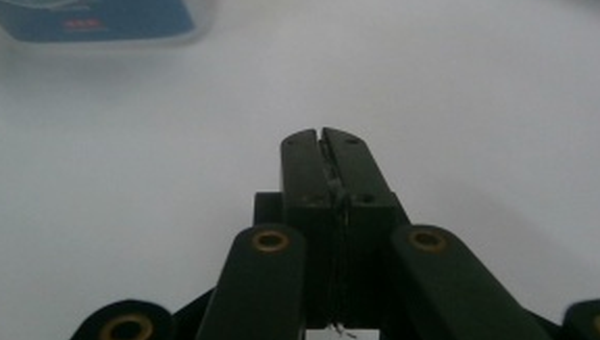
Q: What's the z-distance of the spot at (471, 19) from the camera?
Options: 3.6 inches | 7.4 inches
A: 7.4 inches
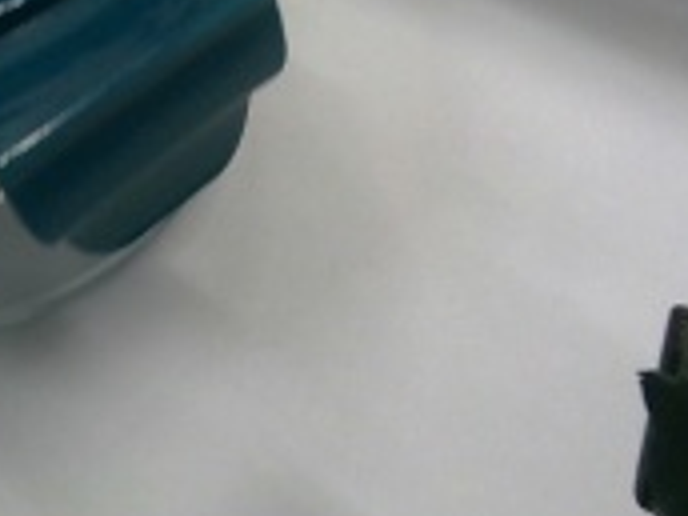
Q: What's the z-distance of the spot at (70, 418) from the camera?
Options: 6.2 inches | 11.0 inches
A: 6.2 inches
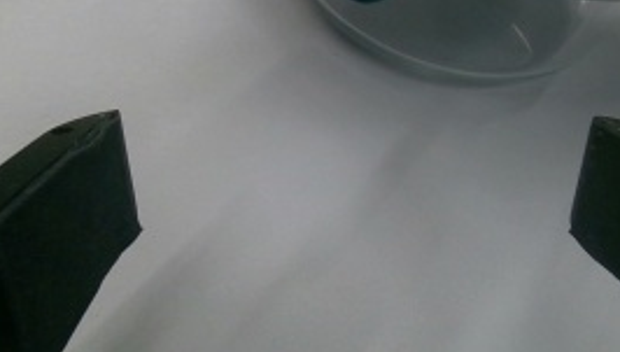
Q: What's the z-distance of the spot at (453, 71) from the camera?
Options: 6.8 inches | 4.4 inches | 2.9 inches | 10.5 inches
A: 6.8 inches
